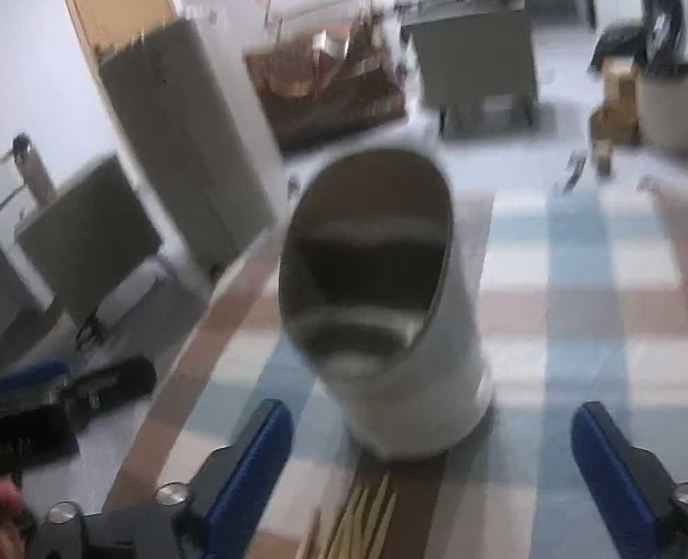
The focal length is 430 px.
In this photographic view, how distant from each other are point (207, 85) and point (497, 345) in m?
0.907

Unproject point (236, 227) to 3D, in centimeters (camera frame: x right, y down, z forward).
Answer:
(-30.1, -14.3, 115.3)

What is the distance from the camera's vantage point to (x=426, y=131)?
5.488 ft

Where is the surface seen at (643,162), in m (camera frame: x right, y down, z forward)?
(0.878, -0.368, 1.019)

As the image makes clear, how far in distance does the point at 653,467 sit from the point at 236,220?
3.776 feet

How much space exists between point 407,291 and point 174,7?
3349 mm

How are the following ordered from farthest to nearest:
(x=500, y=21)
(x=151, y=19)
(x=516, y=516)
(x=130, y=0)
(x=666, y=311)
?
1. (x=151, y=19)
2. (x=130, y=0)
3. (x=500, y=21)
4. (x=666, y=311)
5. (x=516, y=516)

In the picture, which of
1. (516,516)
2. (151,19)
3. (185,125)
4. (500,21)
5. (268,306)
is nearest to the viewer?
(516,516)

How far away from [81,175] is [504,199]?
1.277 m

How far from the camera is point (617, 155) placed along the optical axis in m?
1.089

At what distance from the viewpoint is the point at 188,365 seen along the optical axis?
0.451 m

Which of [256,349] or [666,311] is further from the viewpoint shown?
[256,349]

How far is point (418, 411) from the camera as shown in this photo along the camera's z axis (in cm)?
24.1

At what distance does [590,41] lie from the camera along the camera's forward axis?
2322mm

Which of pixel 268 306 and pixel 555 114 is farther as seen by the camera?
pixel 555 114

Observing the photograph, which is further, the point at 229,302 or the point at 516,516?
the point at 229,302

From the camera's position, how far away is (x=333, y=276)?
27.7cm

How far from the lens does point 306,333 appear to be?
0.254 m

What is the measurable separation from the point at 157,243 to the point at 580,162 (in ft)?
4.568

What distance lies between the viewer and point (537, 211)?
1.453ft

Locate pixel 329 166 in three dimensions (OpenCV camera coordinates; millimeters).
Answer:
(-11, -71, 267)

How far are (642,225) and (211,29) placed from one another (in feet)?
3.580

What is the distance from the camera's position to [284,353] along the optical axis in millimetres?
413
